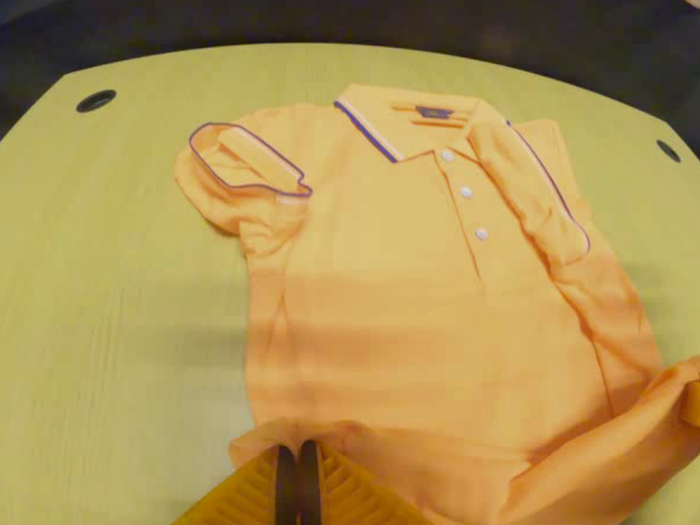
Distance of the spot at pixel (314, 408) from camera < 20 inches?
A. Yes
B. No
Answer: A.
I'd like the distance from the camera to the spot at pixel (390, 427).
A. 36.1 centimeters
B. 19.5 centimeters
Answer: B.
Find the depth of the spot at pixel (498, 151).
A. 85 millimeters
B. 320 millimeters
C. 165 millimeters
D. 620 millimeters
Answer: B.
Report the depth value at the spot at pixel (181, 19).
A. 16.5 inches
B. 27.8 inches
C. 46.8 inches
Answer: A.
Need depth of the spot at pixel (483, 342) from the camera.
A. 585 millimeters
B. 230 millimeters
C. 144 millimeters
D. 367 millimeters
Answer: B.
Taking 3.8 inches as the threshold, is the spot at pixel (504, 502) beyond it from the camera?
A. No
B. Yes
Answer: B.
